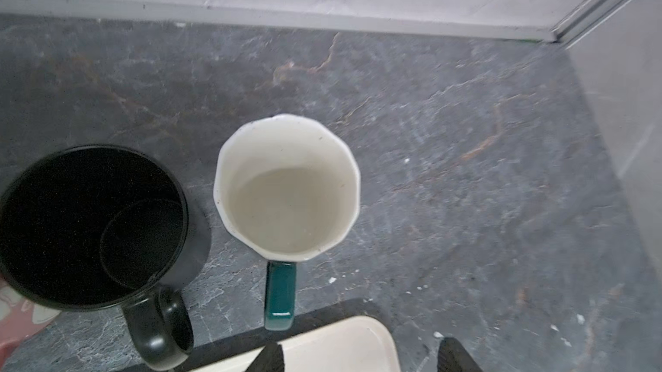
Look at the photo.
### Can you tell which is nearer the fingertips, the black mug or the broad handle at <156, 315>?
My pick is the broad handle.

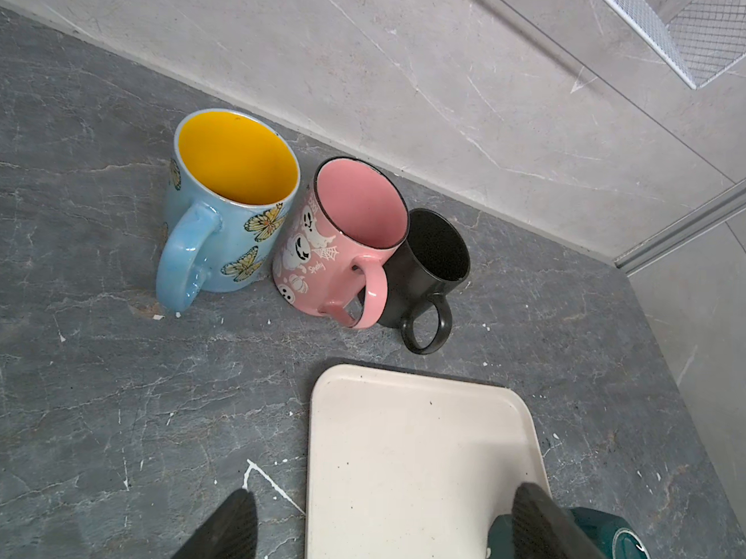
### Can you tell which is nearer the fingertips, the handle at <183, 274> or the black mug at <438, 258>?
My pick is the handle.

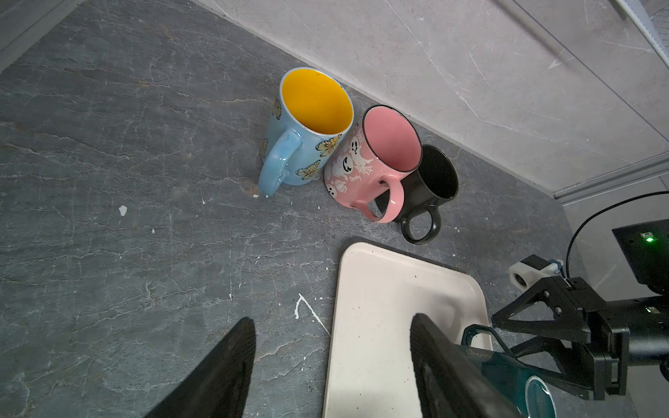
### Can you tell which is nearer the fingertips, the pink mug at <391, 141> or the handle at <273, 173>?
My pick is the handle.

